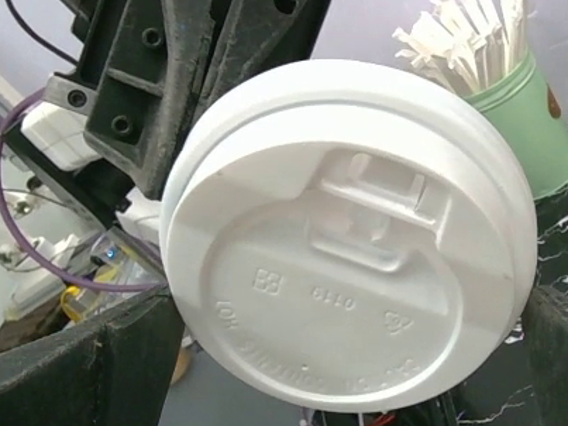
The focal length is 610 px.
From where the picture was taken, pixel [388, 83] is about 11.9cm away.
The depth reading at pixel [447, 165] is 11.3cm.
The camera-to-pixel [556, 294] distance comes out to 12.7cm.
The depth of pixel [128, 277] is 121.0cm.
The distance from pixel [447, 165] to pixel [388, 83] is 2.0cm.
